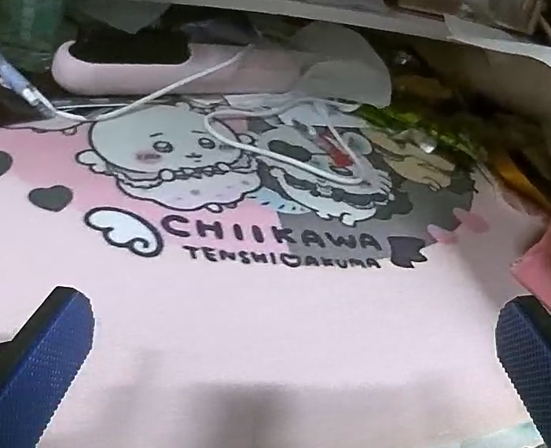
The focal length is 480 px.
Question: How far into the scene is the surface at (281,336), counting from the camera (centimeters)? Leave out the unit.
Answer: 20.5

Question: Could you estimate how far the surface at (352,67) is from the camera (centimeters)? Leave out the unit.
Answer: 39.5

Question: Please tell me the depth of the surface at (169,181) as seen from the camera. I need it in centimeters. Leave out the unit.
Answer: 25.7

